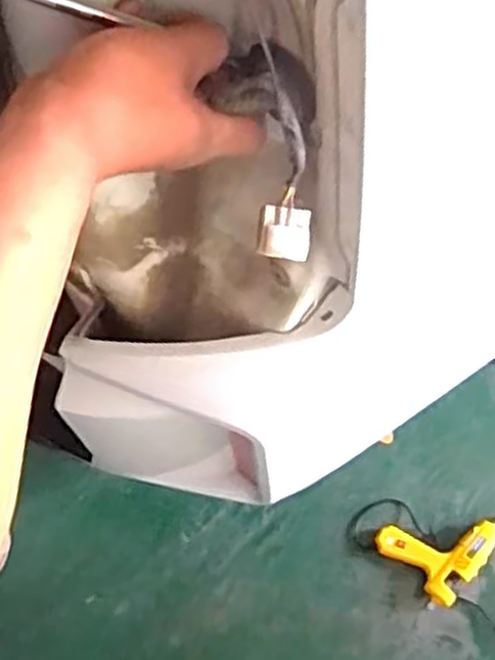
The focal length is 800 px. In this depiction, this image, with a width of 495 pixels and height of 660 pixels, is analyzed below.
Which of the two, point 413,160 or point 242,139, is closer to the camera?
point 242,139

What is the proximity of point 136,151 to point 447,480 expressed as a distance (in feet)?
3.474

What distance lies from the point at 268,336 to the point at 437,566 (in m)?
0.811

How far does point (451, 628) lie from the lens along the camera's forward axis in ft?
4.120

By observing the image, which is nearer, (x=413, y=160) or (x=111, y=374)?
(x=111, y=374)

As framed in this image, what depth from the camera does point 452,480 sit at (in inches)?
52.85

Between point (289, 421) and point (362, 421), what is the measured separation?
108 mm

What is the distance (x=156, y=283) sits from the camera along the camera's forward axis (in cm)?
65.1

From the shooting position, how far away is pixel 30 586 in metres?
1.302

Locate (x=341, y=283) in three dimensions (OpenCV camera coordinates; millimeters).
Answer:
(66, -31, 565)

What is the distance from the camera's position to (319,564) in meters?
1.303

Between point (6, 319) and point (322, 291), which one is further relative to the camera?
point (322, 291)

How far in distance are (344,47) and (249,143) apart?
108mm

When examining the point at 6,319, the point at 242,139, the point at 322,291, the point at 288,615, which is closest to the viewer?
the point at 6,319

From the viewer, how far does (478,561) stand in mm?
1262

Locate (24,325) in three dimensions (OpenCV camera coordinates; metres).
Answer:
(-0.101, -0.001, 0.373)

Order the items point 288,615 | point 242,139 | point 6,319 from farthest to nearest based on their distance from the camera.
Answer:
point 288,615, point 242,139, point 6,319

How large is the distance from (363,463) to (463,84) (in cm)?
75.9

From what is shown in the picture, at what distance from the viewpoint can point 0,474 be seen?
0.355 meters

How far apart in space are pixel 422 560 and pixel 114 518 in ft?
1.719

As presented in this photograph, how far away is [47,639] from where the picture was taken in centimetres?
126.4

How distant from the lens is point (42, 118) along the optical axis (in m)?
0.397

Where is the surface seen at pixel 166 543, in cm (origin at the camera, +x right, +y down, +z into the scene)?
(-13.7, 36.4, 134.6)
